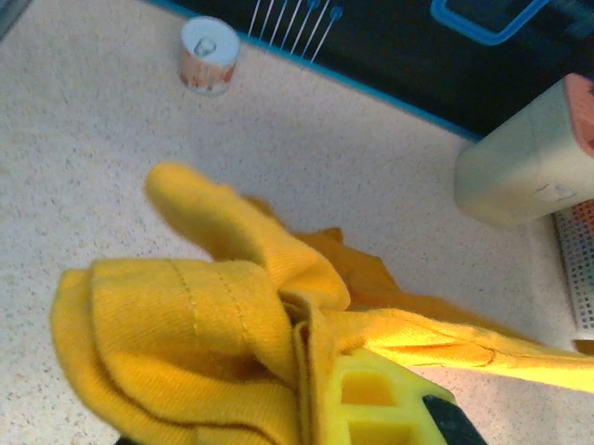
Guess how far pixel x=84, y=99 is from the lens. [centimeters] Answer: 43.3 centimeters
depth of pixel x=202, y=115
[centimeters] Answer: 48.2 centimeters
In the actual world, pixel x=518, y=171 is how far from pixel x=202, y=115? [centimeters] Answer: 43.4 centimeters
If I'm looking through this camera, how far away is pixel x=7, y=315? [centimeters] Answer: 33.3 centimeters
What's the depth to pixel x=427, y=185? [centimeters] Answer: 58.4 centimeters
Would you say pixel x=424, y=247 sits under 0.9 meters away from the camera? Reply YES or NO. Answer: YES
